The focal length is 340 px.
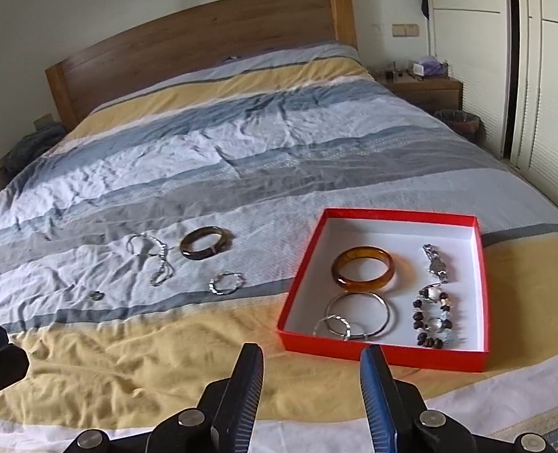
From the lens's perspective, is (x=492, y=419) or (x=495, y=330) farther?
(x=495, y=330)

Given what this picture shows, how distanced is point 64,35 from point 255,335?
2.223 m

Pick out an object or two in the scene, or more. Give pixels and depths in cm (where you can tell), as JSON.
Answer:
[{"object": "shallow red cardboard box", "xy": [469, 362], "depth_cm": 25.3}, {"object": "beaded bracelet", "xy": [434, 318]}, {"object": "amber bangle", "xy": [362, 267]}]

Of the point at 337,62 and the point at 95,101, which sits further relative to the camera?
the point at 95,101

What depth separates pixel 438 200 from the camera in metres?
0.486

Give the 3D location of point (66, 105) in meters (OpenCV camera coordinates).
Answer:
(-1.354, -0.801, 1.774)

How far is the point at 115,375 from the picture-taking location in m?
0.340

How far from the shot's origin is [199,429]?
6.8 cm

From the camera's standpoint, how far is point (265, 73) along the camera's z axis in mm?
1477

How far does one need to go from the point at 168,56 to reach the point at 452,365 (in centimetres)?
199.0

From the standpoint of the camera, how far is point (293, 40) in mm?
1717

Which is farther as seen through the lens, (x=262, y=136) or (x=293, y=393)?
(x=262, y=136)

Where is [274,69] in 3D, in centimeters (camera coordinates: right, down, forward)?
(-3.4, -73.6, 148.8)

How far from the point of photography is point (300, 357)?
1.058ft

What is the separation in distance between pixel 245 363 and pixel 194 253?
1.326ft

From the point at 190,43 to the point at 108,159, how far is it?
3.300 feet

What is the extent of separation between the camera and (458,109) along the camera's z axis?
1.625 metres

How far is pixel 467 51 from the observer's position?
4.658 feet
